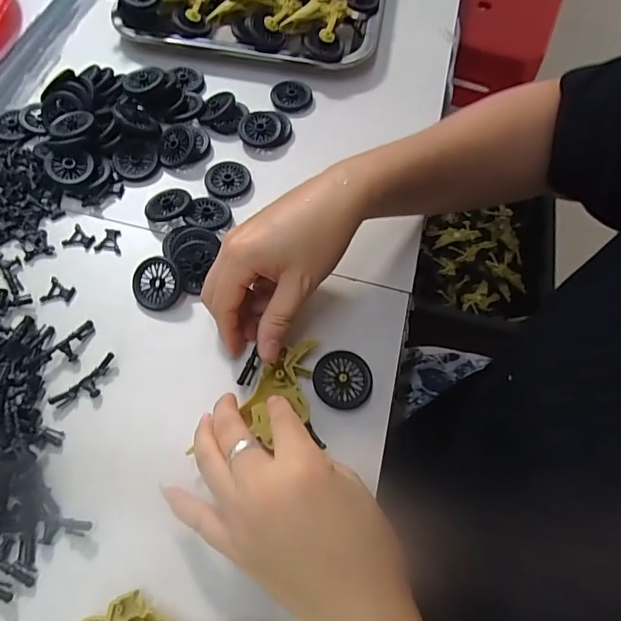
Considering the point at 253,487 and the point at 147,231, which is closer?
the point at 253,487

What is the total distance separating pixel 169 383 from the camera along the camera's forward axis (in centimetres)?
30.4

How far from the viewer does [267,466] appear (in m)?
0.216

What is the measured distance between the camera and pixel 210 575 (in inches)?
9.81

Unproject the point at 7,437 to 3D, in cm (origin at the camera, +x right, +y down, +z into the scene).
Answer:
(-18.2, 7.6, 25.6)

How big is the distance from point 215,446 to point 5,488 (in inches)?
4.99

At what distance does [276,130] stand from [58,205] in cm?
19.4

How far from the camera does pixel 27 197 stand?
1.139 feet

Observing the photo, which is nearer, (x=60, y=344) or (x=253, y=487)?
(x=253, y=487)

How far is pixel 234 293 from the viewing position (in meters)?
0.276

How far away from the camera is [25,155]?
1.208 feet

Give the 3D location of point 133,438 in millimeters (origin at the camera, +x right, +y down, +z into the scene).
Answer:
(-115, 82, 283)

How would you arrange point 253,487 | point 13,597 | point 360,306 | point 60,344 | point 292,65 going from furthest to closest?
point 292,65 → point 360,306 → point 60,344 → point 13,597 → point 253,487

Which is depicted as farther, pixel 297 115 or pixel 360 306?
pixel 297 115

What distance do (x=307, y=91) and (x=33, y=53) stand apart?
11.11 inches

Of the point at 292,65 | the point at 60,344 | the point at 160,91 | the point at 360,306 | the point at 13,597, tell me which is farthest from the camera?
the point at 292,65

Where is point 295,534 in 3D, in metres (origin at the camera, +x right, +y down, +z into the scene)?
(-0.008, 0.098, 0.201)

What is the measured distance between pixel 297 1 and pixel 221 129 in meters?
0.159

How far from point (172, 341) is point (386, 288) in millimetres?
162

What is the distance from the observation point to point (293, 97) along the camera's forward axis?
0.428 meters

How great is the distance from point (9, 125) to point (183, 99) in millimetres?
156

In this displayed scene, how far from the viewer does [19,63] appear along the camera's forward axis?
0.429 metres

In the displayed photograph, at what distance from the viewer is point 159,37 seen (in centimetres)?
42.9
